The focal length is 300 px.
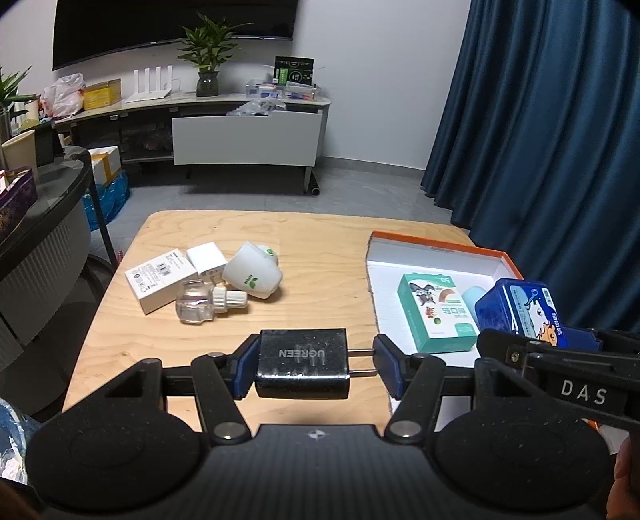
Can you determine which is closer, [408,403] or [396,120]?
[408,403]

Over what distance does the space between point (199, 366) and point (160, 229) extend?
384 millimetres

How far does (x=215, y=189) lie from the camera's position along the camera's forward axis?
4.220 ft

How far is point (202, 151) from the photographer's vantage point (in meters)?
1.048

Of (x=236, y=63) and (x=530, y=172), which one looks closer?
(x=530, y=172)

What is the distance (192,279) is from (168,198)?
108.3cm

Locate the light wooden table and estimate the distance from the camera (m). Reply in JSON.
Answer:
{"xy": [320, 240], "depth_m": 0.433}

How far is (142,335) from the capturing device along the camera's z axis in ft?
0.865

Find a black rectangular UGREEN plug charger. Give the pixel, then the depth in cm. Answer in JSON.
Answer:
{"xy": [303, 363], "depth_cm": 13.0}

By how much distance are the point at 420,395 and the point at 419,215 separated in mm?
1444

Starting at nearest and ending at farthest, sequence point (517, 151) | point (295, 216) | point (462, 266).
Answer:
point (462, 266) < point (295, 216) < point (517, 151)

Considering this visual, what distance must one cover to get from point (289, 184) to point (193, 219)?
3.437ft

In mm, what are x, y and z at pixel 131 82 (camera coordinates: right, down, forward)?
(-963, -983, 1073)

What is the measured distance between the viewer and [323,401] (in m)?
0.247

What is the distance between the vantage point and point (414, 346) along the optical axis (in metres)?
0.305

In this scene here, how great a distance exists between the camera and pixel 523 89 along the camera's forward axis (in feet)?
2.791

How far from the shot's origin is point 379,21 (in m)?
1.097

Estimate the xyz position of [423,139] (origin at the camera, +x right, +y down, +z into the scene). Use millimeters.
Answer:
(620, -803, 1585)

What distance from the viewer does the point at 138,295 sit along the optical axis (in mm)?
271
